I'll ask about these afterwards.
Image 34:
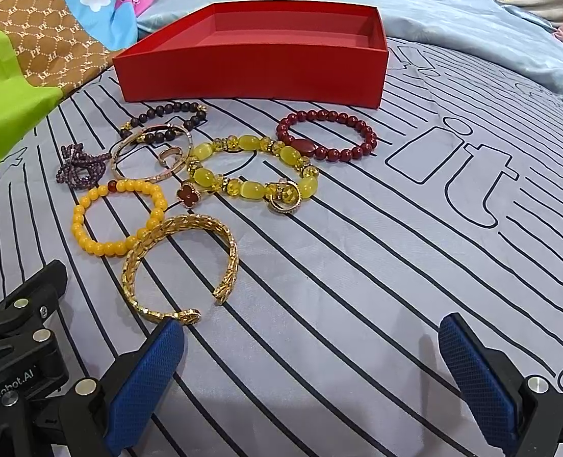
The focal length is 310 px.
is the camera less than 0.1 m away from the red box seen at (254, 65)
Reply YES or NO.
NO
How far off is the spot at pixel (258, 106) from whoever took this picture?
~0.240 m
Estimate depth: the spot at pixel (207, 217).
~0.162 m
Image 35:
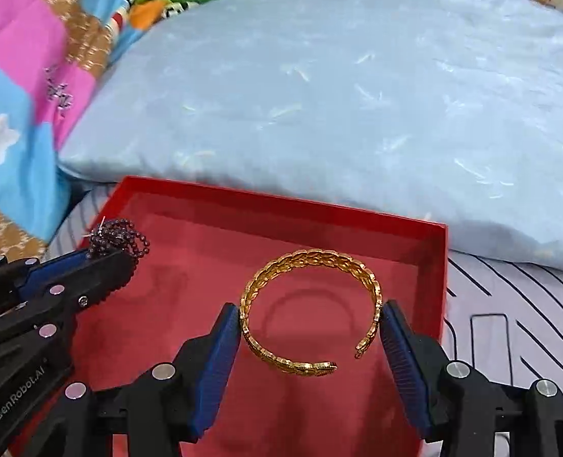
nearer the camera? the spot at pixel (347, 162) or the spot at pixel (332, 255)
the spot at pixel (332, 255)
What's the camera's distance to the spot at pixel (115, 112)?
~0.323 m
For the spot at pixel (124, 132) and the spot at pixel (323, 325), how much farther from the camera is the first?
~0.102 m
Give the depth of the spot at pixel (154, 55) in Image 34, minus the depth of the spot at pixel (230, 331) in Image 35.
0.119 m
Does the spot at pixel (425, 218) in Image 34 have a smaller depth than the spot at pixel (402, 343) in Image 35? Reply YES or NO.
NO
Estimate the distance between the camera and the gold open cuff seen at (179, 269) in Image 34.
~0.148 m
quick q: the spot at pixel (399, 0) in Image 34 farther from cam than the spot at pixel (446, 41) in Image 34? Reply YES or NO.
YES
